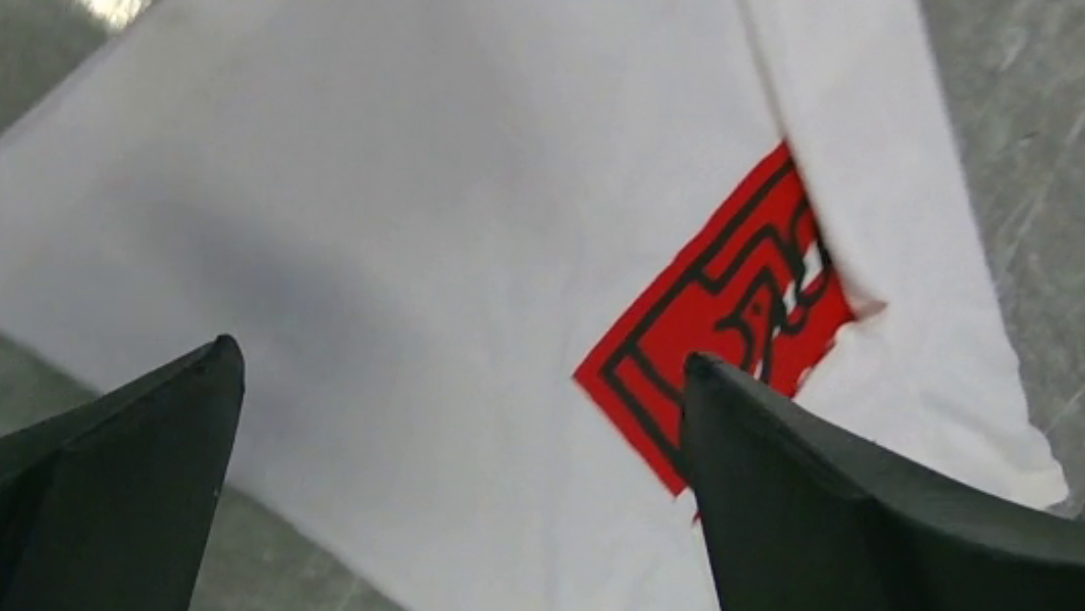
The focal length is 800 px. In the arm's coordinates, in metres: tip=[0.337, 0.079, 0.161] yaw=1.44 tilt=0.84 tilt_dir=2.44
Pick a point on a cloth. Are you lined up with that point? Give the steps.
Cloth: at (546, 103)
Spot straight below the gripper: (258, 244)
Error right in the picture ≈ 0.114 m
Error up in the picture ≈ 0.048 m
Picture right, in the arm's axes = (cos(yaw), sin(yaw)) = (cos(1.44), sin(1.44)) = (0.130, 0.991)
Picture up, in the arm's axes = (-sin(yaw), cos(yaw)) = (-0.991, 0.130)
Move = error right · picture right + error up · picture up = 0.114 · (0.130, 0.991) + 0.048 · (-0.991, 0.130) = (-0.033, 0.119) m
Goal = tip + move = (0.337, 0.079) + (-0.033, 0.119) = (0.304, 0.198) m
Length of the move = √((-0.033)² + 0.119²) = 0.123 m
Lined up (within 0.02 m)? 0.123 ≥ 0.02, so no
